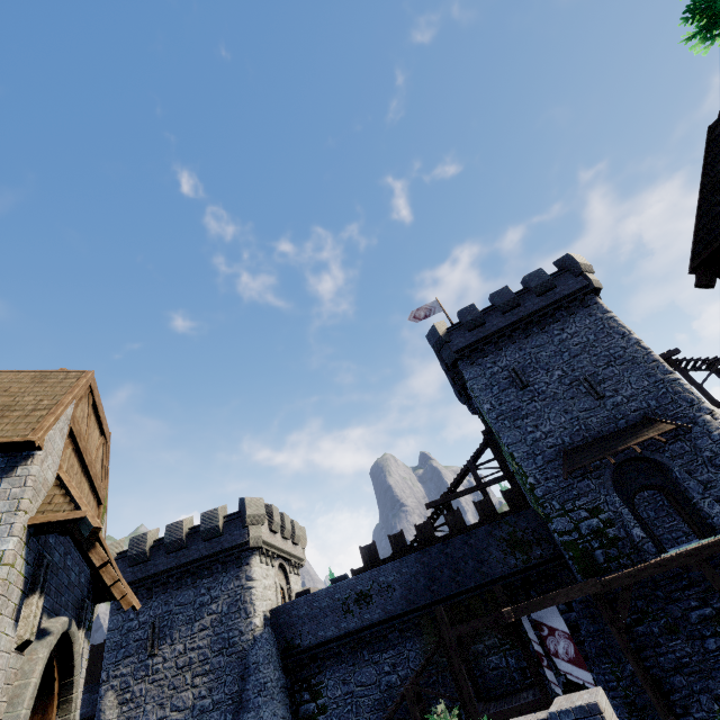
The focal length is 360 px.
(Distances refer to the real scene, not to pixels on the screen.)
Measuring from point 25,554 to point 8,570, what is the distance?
1.84 ft

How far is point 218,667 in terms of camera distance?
20422mm

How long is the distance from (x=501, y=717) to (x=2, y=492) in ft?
63.9

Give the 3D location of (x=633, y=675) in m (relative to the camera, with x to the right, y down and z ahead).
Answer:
(10.75, 12.38, 14.12)

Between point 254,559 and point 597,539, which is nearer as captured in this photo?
point 597,539

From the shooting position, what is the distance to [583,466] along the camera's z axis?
18844 millimetres

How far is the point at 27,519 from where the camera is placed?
219 inches

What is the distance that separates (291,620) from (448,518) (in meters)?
11.6

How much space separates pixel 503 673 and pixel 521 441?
1163 centimetres

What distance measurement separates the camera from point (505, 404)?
73.8ft

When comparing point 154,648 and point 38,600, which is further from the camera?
point 154,648

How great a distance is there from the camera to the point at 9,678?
518 centimetres

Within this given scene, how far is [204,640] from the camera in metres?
21.3

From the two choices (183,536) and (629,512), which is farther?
(183,536)

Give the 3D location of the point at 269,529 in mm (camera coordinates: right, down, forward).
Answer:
(-6564, 12272, 26094)

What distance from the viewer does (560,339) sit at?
23.0 metres

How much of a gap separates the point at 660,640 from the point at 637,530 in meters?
4.17

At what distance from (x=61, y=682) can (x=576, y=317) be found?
2726 cm

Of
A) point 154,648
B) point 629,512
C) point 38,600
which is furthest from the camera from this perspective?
point 154,648

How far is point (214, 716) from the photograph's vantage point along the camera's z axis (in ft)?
63.1

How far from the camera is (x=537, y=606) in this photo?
49.0 feet

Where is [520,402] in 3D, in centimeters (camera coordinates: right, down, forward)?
(987, 260, 2217)

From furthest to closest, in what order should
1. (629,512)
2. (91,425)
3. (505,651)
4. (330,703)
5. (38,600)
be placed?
(330,703)
(505,651)
(629,512)
(91,425)
(38,600)
